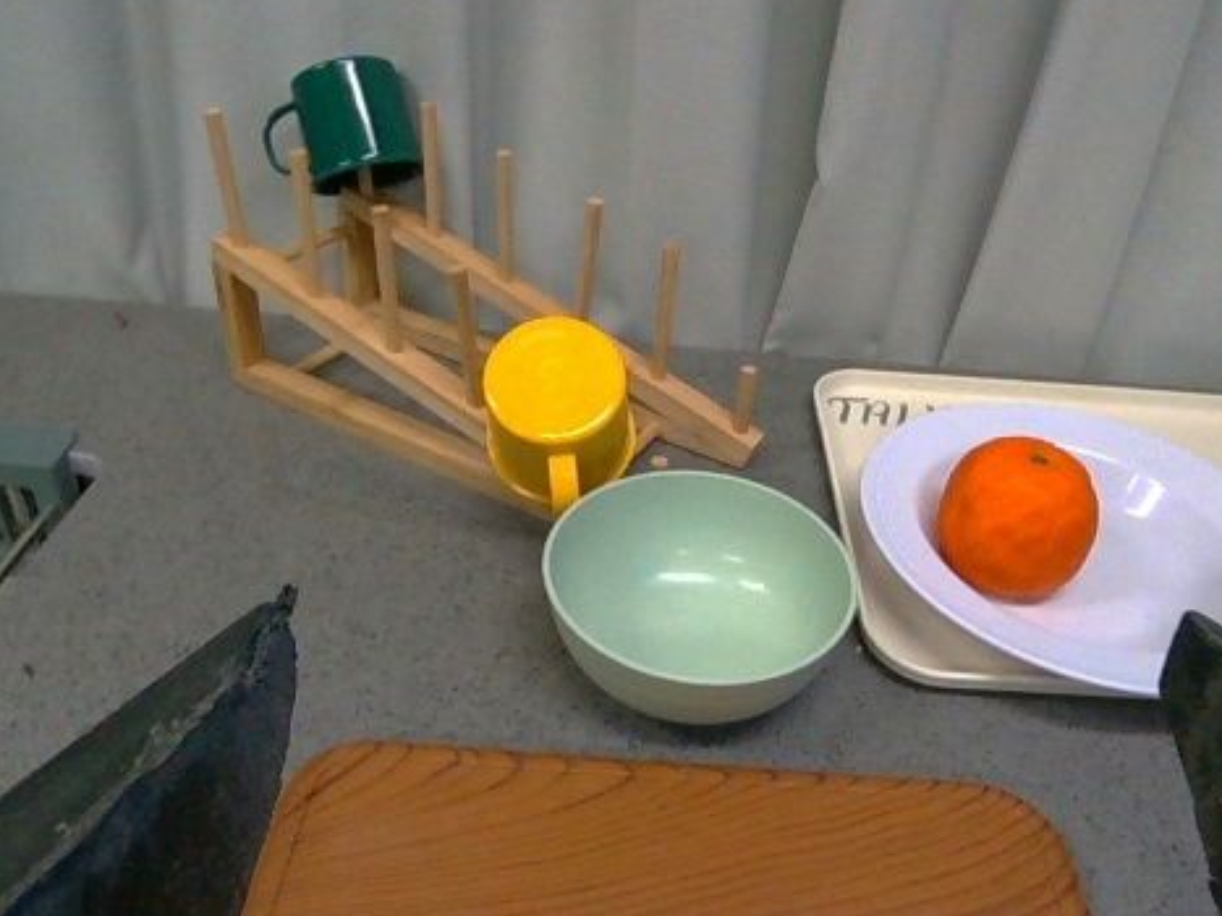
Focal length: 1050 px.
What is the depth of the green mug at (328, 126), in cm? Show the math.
Physical span: about 10.5 cm
Edges: (261, 133), (418, 117)
Span in pixels = sqrt((418 - 261)^2 + (133 - 117)^2) = 158 px
Distance from the camera = focal length * physical span / span in pixels = 1050 * 10.5 / 158 = 69.8 cm
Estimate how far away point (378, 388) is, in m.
0.674
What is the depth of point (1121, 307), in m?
0.711
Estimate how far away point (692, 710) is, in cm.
42.0
